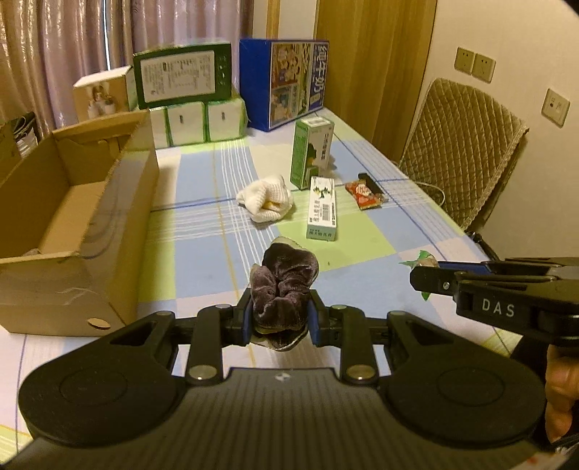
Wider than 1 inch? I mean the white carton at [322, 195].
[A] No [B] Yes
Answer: [B] Yes
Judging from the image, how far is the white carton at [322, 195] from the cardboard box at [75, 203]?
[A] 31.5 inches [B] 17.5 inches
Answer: [B] 17.5 inches
